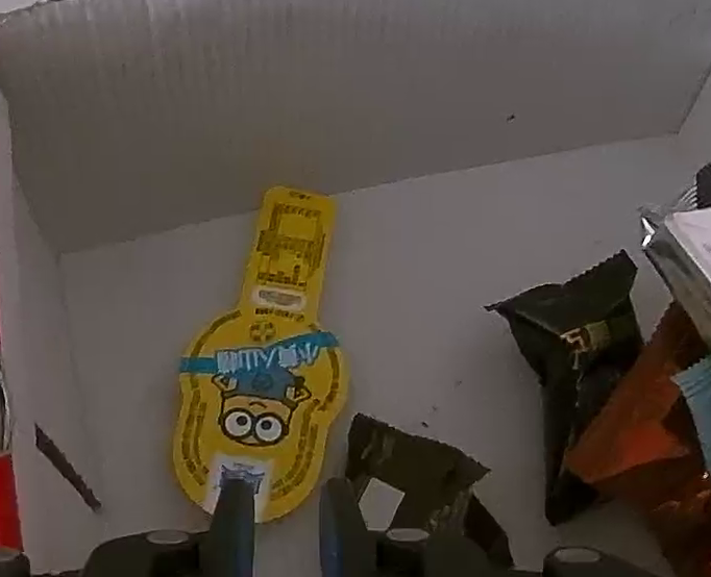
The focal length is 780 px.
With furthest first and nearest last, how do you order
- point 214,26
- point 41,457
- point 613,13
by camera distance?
point 613,13 > point 214,26 > point 41,457

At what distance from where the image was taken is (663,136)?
32.5 cm

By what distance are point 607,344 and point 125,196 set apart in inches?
6.46

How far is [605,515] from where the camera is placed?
236 mm

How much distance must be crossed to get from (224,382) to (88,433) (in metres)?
0.048

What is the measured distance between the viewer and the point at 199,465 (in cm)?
22.5

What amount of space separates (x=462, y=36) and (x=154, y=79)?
99 millimetres

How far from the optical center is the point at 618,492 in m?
0.202

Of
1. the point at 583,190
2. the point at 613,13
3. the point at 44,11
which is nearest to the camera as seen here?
the point at 44,11

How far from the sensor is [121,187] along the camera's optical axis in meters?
0.251

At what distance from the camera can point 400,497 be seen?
0.201m

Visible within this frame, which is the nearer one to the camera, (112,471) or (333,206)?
(112,471)

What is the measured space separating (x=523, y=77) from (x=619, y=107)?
0.056 metres

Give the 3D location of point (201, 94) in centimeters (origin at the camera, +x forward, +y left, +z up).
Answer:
(23.0, 4.6, 6.0)

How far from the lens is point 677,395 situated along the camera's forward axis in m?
0.206

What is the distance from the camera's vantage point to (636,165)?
0.317 m

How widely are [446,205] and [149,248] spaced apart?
112mm

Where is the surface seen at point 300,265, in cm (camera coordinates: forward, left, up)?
(26.3, 1.8, 0.8)

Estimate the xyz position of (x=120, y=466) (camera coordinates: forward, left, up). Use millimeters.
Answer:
(234, 74, -56)

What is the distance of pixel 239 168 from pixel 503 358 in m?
0.112

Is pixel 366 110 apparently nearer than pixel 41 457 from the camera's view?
No

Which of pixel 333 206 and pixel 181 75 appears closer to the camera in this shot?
pixel 181 75

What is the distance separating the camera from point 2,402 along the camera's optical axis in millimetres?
142
